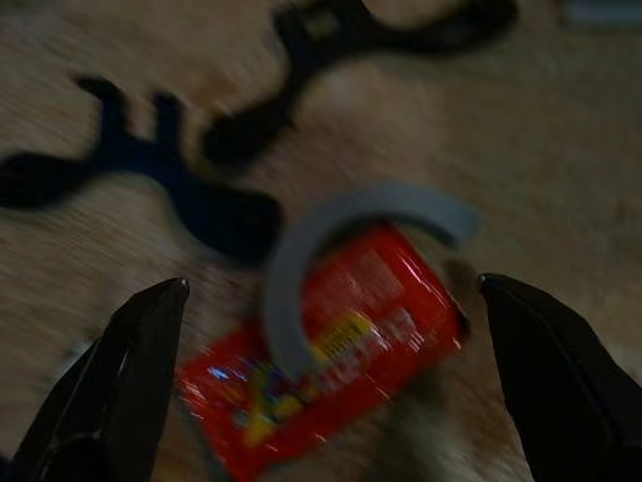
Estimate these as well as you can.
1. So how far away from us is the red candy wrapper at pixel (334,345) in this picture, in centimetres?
10.8 cm
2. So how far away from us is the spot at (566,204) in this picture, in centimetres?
12.5 cm
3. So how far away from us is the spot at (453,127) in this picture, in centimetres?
13.4 cm
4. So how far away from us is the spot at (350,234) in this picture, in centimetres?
11.8 cm
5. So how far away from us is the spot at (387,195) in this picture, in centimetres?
12.0 cm
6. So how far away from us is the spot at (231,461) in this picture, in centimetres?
10.7 cm
